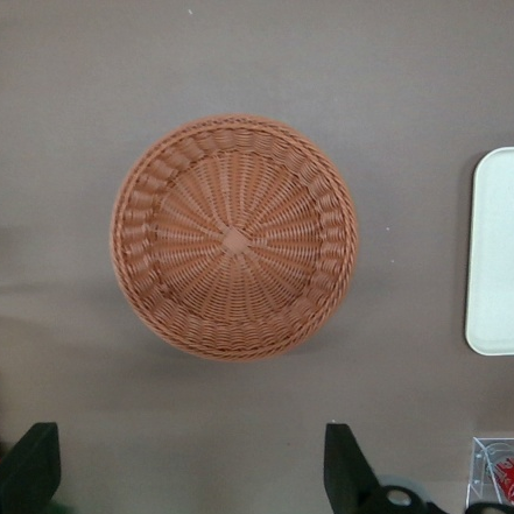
The Euclidean distance from the gripper fingertips to the basket at [234, 237] is 42.4 centimetres.
